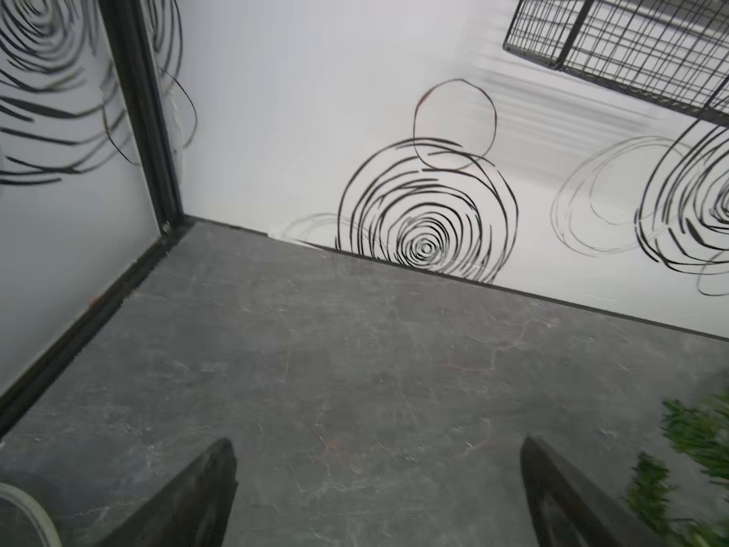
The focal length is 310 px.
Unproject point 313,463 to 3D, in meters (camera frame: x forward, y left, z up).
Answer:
(0.286, 0.047, -0.166)

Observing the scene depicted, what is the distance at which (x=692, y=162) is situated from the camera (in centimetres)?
42.9

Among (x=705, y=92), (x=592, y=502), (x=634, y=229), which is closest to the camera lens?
(x=592, y=502)

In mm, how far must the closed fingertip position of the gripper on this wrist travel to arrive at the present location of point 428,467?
254

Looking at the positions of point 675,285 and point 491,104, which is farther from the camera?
point 675,285

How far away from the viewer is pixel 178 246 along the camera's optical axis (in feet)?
1.487

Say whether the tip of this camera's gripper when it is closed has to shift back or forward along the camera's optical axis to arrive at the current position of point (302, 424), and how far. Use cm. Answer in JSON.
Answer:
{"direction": "forward", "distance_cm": 21.5}

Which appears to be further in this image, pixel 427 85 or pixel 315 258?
pixel 315 258

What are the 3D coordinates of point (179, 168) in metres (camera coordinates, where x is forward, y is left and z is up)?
(0.508, 0.298, 0.157)

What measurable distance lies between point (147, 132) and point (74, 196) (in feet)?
0.420

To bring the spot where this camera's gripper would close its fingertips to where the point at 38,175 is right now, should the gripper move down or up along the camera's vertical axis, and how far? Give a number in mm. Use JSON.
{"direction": "up", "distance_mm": 144}

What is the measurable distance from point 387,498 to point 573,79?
0.510m

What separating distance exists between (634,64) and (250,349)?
0.555 meters

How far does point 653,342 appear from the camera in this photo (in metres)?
0.520

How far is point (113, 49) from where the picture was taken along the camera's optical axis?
377 mm

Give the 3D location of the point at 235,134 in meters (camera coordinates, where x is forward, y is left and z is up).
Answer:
(0.473, 0.194, 0.196)

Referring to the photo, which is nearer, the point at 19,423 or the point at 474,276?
the point at 19,423

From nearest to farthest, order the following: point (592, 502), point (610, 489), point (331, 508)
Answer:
point (592, 502) < point (331, 508) < point (610, 489)

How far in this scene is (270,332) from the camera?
1.249ft

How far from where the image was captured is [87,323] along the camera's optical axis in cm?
36.8

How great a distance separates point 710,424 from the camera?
19.6 centimetres

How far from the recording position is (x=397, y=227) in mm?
537

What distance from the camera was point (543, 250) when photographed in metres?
0.537

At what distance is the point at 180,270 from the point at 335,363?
0.799 ft

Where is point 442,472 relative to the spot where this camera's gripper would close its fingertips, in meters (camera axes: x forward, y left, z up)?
(0.207, -0.074, -0.135)

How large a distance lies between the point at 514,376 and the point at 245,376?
34.0 centimetres

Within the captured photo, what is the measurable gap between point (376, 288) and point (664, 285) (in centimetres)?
54.8
